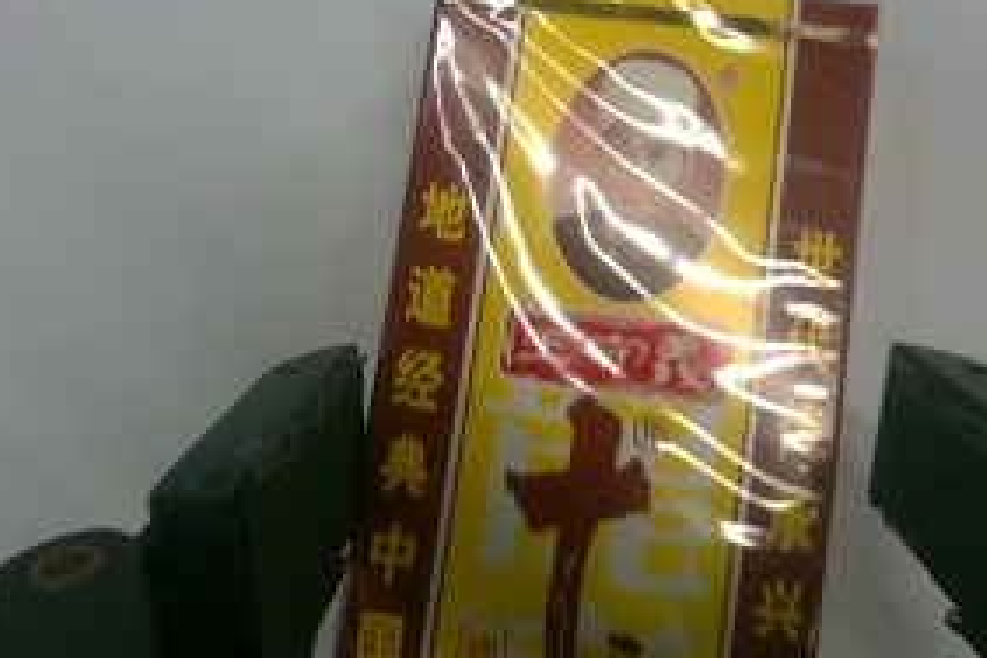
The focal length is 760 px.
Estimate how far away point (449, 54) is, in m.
0.089
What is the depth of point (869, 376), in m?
0.120
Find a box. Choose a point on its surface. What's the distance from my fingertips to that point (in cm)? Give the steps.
Where the fingertips would meet: pixel (615, 393), depth ~ 11.2 cm
Box: pixel (579, 621), depth ~ 8.3 cm
Forward = object depth - fingertip depth = 8.3 - 11.2 = -2.9 cm
Right of the fingertips ~ -0.6 cm
Down from the fingertips ~ 2.3 cm
Distance = sqrt(forward**2 + right**2 + down**2) = sqrt((-2.9)**2 + (-0.6)**2 + 2.3**2) = 3.7 cm
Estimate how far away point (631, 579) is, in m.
0.085
